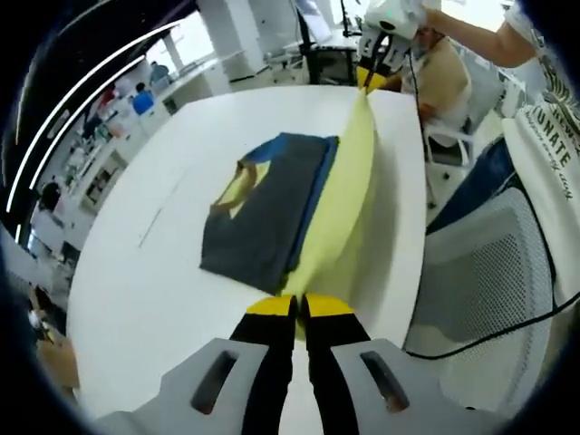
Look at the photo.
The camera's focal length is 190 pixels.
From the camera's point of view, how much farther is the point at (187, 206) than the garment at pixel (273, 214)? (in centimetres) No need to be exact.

About 7 cm further away.

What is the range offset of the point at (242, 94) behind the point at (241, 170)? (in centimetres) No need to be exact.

by 30 cm

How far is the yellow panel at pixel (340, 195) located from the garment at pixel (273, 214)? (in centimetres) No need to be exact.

Around 17 cm, point to point.

